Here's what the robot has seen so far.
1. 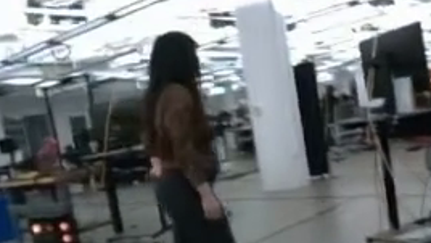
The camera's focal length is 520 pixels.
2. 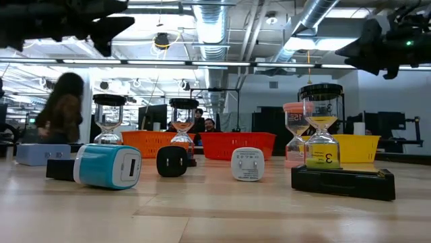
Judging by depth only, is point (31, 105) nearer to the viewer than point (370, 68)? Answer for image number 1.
no

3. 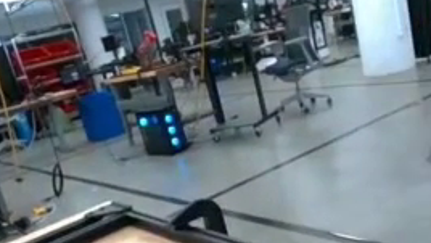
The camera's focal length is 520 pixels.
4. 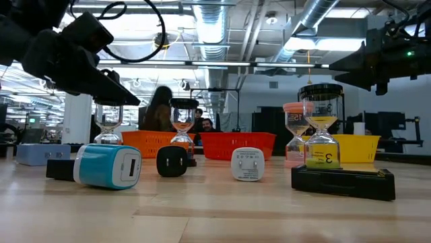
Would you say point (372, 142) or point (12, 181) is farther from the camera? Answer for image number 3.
point (12, 181)

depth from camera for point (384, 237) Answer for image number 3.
about 2.48 m

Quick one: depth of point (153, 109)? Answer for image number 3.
about 5.29 m

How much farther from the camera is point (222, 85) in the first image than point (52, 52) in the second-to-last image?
0.91 m

